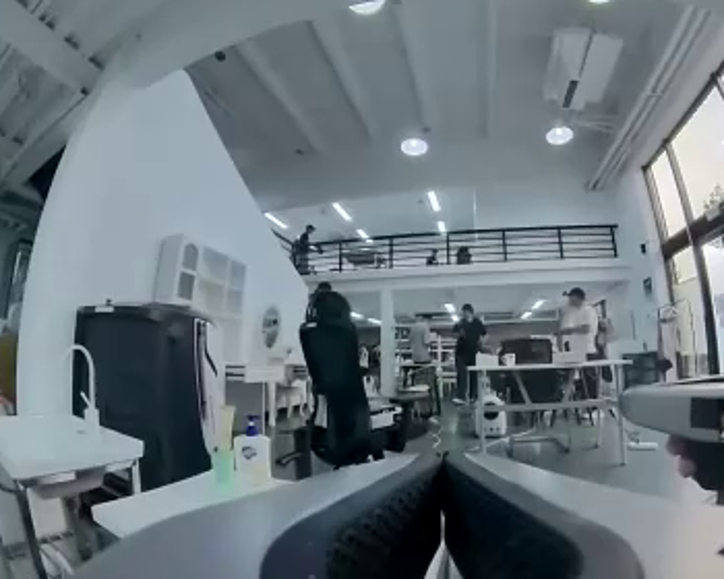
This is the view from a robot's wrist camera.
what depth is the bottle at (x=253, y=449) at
~0.76 metres

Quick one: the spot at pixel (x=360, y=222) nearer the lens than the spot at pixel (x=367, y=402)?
no

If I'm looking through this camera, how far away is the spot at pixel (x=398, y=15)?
~4.13 metres

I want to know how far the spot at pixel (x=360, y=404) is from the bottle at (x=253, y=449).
~0.76 metres

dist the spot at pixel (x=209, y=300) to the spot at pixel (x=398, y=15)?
~5.03 metres

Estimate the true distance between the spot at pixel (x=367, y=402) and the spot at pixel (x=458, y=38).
~5.95 metres

